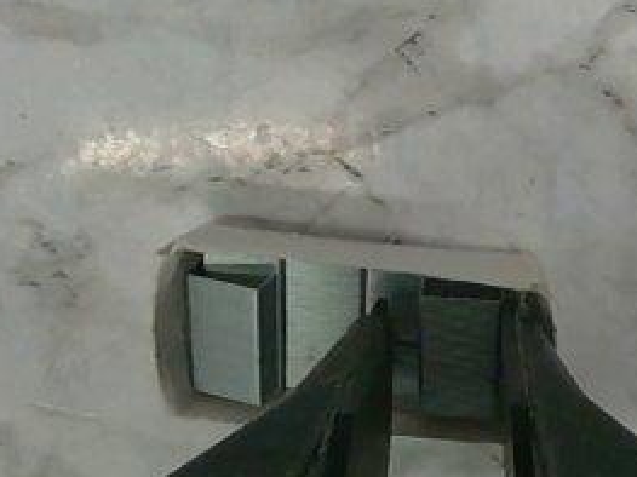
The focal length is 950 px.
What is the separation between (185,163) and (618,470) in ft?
0.302

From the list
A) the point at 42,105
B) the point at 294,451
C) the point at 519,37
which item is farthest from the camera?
the point at 42,105

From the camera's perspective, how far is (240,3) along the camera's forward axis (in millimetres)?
143

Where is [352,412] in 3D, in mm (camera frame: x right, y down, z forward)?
(4, 20, 109)

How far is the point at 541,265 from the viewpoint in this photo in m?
0.150

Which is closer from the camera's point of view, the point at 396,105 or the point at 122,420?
the point at 396,105

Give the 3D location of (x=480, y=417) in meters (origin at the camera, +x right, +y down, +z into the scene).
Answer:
(0.026, 0.029, 0.151)

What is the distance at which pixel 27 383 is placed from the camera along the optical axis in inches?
7.08

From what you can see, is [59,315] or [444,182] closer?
[444,182]

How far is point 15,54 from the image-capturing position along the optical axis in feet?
0.505

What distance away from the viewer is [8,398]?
0.182 metres

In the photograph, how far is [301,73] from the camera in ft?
0.477

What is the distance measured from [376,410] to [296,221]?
0.037 metres

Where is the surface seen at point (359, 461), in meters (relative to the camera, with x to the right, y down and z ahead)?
(0.005, 0.027, 0.115)

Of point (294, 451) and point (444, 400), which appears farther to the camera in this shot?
point (444, 400)

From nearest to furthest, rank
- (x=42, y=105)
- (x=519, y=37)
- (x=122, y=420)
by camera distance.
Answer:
(x=519, y=37), (x=42, y=105), (x=122, y=420)

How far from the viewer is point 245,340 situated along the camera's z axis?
0.507 feet

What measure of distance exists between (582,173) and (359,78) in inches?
1.45

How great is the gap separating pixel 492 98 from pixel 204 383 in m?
0.066

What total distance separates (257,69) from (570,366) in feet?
0.230

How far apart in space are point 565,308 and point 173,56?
0.240ft

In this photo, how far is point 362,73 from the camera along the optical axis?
0.144 metres

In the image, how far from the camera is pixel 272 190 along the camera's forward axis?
0.154 m
